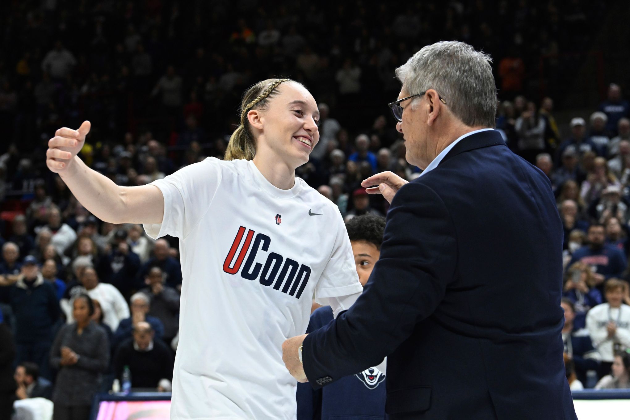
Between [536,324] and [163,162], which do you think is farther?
[163,162]

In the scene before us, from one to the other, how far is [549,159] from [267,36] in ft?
27.4

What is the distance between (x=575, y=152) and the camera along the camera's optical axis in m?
12.0

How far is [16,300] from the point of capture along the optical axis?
34.8 feet

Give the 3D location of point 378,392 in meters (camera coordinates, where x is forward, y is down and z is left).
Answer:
(3.71, 0.90, -0.31)

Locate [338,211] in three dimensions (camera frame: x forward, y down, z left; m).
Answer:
(3.33, 0.01, -0.10)

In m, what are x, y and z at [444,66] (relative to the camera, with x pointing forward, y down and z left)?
(2.49, -0.47, -0.43)

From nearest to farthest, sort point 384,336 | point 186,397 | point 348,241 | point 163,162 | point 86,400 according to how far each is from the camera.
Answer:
1. point 384,336
2. point 186,397
3. point 348,241
4. point 86,400
5. point 163,162

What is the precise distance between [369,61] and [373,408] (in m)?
13.4

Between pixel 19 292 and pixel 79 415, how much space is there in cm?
284

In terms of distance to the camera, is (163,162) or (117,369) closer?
(117,369)

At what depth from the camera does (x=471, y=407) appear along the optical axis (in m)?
2.22

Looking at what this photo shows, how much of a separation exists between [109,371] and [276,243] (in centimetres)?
701

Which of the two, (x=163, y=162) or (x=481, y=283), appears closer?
(x=481, y=283)

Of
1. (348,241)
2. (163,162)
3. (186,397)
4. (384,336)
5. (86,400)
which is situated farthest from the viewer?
(163,162)

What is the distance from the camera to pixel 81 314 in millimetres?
8977

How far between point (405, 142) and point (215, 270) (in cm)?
87

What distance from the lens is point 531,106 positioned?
12992mm

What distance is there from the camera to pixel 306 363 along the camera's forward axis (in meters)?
2.42

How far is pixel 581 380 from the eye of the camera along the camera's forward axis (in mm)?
7629

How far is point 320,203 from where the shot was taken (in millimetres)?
3264

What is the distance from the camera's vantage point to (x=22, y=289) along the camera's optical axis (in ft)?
34.9

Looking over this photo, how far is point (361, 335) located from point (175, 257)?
31.1 feet
